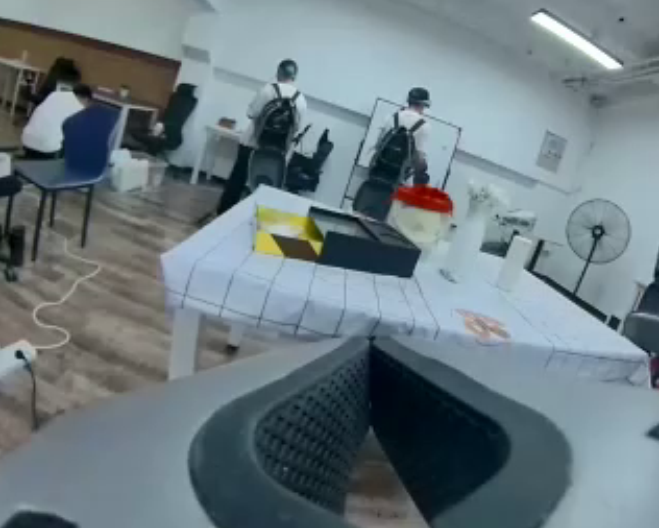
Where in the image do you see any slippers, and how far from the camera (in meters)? Not found
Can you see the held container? Nope
